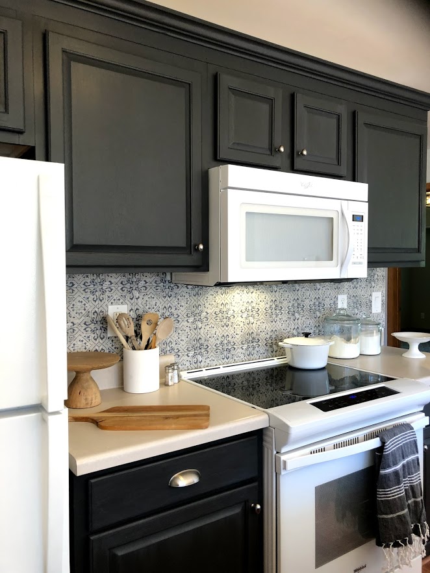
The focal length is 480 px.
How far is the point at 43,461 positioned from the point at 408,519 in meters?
1.41

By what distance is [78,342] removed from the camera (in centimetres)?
183

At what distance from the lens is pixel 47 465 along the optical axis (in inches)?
41.1

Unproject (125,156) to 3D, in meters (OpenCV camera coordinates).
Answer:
(-0.30, -0.43, 1.59)

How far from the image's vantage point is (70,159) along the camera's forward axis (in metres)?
1.48

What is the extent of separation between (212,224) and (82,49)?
709mm

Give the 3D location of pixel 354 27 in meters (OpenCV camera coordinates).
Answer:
(0.78, -1.45, 2.69)

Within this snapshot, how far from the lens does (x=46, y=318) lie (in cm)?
101

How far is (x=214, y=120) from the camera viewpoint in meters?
1.79

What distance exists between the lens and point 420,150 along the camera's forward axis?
8.27 feet

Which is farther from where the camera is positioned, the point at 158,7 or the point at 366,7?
the point at 366,7

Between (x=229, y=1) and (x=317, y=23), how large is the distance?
1.86ft

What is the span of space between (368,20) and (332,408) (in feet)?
7.37

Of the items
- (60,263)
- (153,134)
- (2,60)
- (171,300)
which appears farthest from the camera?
(171,300)

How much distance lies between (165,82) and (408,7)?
79.9 inches

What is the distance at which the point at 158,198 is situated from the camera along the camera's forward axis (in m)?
1.67

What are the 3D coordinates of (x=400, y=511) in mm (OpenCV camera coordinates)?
(687, 834, 1784)

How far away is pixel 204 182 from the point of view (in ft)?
5.84

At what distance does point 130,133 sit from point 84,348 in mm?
816

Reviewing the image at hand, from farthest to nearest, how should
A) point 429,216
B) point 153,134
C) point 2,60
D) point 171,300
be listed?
1. point 429,216
2. point 171,300
3. point 153,134
4. point 2,60

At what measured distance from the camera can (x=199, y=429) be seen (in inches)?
56.3

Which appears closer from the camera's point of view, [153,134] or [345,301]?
[153,134]

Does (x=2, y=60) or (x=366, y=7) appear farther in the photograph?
(x=366, y=7)
